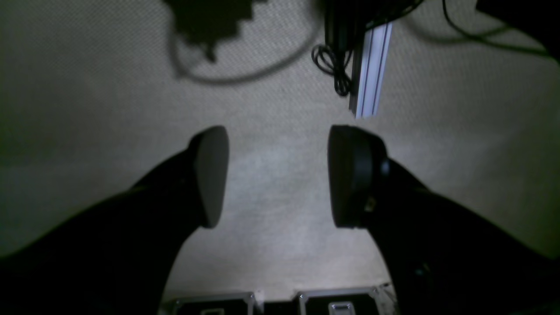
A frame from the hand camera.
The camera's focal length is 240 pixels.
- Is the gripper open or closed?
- It's open.
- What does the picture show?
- A dim view of two dark gripper fingers over a pale, textured surface, with dark cables and a short, pale grooved strip near the top.
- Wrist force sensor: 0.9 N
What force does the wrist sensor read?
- 0.9 N
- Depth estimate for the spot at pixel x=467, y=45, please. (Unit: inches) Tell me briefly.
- About 23.2 inches from the camera.
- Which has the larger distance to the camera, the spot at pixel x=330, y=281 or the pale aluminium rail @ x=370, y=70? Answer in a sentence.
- I think the spot at pixel x=330, y=281.
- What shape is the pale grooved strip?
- It is straight, narrow and long, with grooves running along it.
